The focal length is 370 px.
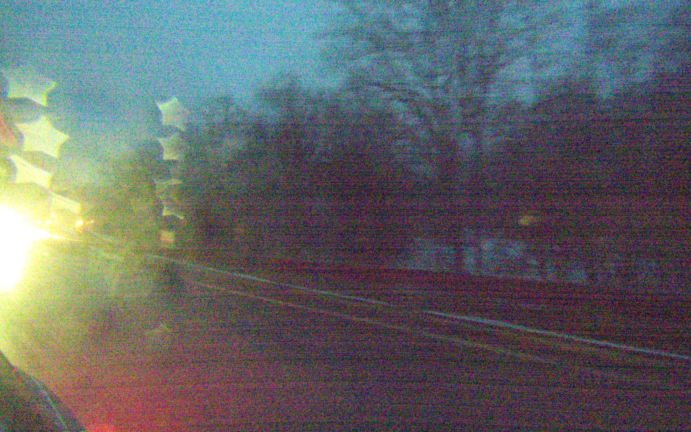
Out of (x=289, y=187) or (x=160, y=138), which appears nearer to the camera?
(x=289, y=187)

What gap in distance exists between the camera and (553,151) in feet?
95.9

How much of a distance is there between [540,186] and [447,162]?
1086cm

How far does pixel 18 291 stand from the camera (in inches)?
329

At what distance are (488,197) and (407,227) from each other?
19.2 ft

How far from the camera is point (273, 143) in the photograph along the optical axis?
42.5 m

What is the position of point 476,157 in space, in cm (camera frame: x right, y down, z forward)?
(1087, -472, 3097)

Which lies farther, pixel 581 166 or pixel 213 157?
pixel 213 157

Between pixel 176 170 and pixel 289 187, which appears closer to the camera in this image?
pixel 289 187

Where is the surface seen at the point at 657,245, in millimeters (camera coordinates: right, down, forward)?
(14683, 1362, 17552)

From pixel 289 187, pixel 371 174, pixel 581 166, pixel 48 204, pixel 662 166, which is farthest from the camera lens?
pixel 48 204

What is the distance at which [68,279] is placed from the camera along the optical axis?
10.1 metres

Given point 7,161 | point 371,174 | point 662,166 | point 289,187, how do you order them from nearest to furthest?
point 662,166, point 371,174, point 289,187, point 7,161

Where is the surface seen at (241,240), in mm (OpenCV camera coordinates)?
(-15884, 3566, 56862)

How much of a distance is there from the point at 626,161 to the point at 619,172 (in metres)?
2.30

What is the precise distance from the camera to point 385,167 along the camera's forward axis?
38.9 m

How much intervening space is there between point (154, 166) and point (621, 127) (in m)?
74.4

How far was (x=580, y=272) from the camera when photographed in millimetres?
21298

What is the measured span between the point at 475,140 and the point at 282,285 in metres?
20.0

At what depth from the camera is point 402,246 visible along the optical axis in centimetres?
2858

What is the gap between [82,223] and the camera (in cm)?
4923

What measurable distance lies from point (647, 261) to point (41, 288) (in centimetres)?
2182

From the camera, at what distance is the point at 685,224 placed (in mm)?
18005
